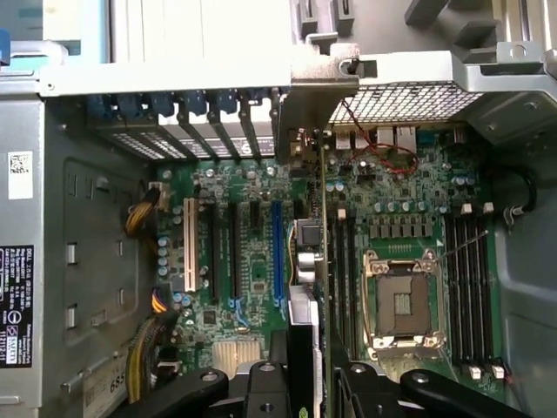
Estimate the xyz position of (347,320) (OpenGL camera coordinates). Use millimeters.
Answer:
(65, -100, -320)

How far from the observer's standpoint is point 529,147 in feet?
0.881

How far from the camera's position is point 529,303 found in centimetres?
28.3

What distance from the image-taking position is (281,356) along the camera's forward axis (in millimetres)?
110

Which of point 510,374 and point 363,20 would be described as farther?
point 363,20

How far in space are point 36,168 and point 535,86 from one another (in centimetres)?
28.5

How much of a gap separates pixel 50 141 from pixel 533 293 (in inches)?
14.38

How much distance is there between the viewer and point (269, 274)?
326 mm

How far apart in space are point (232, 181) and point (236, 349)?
158mm

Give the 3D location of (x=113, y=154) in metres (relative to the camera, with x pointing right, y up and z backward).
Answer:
(-0.128, 0.045, -0.265)

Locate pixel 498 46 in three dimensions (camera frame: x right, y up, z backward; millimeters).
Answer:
(128, 97, -197)

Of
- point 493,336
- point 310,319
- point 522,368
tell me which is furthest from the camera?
point 493,336

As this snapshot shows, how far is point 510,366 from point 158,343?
0.317 metres

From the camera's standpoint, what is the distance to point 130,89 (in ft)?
0.601

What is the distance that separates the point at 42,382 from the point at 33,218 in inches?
3.45

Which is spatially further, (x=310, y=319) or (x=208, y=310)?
(x=208, y=310)

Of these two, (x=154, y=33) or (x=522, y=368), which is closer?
(x=522, y=368)

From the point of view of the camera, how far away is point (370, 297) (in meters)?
0.322

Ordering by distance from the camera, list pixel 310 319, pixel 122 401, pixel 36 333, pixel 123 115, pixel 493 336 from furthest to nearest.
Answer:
pixel 493 336, pixel 122 401, pixel 123 115, pixel 36 333, pixel 310 319

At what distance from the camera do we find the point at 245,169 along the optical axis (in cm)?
33.3

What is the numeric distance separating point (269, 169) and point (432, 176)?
0.157 m

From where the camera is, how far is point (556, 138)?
24.1 cm

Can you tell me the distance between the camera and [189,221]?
319 mm
